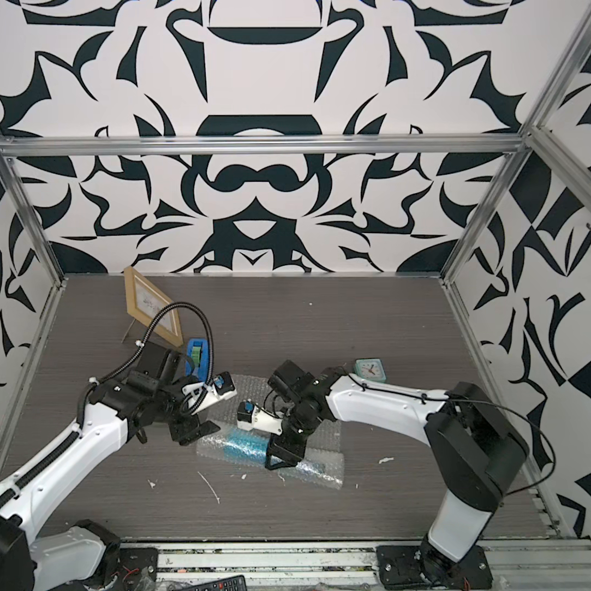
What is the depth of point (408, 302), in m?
1.203
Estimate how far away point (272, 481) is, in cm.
86.2
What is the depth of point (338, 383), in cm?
65.6
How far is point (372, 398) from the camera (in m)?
0.592
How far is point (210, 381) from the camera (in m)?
0.682
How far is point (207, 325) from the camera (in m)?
0.686
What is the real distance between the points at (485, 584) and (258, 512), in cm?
41.9
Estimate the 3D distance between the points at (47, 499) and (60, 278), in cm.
92.1
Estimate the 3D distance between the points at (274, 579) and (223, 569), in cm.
9.4
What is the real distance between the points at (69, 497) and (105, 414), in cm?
10.6
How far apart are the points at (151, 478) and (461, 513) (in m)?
0.572
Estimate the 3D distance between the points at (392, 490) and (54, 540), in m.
0.640
